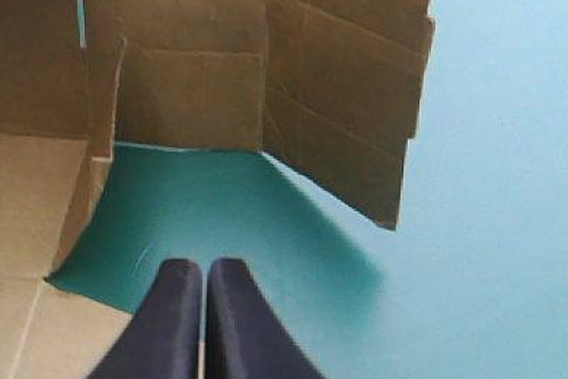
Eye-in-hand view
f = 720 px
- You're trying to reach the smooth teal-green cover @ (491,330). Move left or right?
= right
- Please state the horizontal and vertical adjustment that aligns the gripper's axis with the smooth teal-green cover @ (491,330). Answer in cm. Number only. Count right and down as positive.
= 13.7, 13.8
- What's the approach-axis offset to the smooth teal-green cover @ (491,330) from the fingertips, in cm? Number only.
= 18.0
